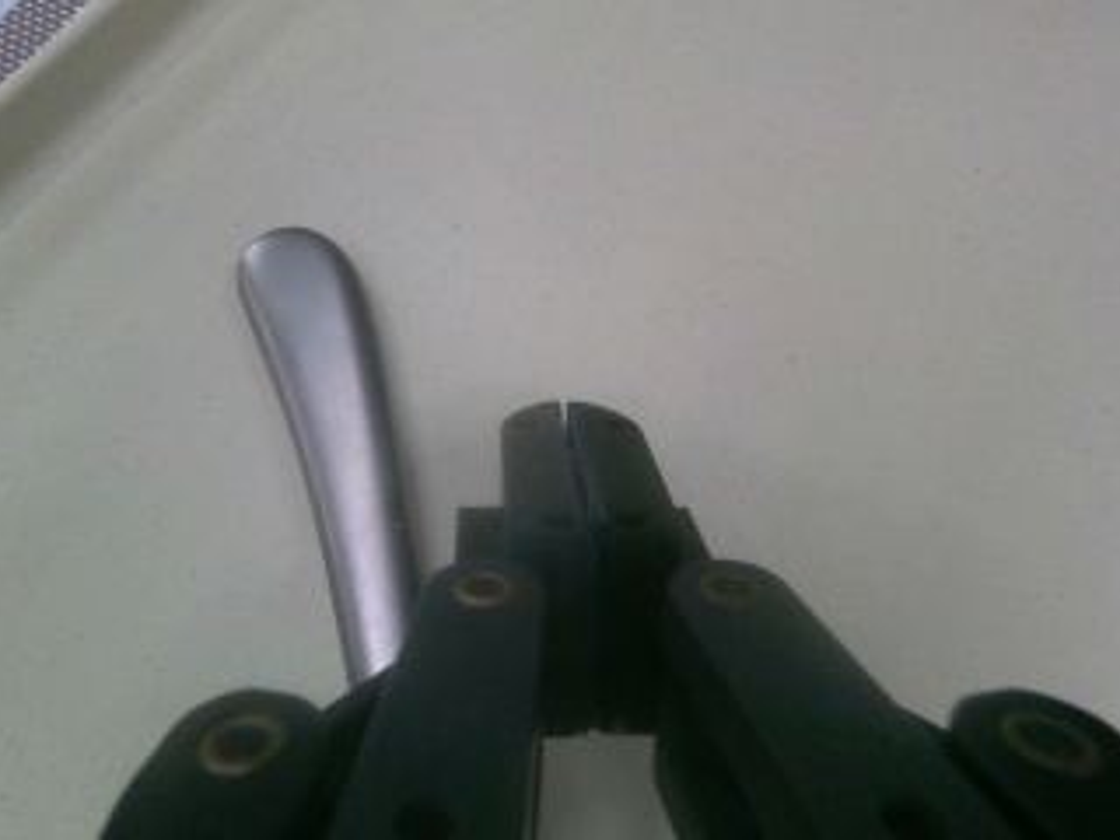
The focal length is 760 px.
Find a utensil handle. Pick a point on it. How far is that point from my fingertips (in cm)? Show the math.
Where the fingertips would meet: at (555, 470), depth: about 11.4 cm
Utensil handle: at (327, 421), depth: about 11.7 cm
Forward = object depth - fingertip depth = 11.7 - 11.4 = 0.3 cm
Right of the fingertips: about -3.5 cm
Down from the fingertips: about -0.7 cm
Straight-line distance = sqrt(forward^2 + right^2 + down^2) = sqrt(0.3^2 + (-3.5)^2 + (-0.7)^2) = 3.6 cm
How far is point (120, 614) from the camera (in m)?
0.109
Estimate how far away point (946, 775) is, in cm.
5.0
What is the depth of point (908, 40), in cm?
15.2
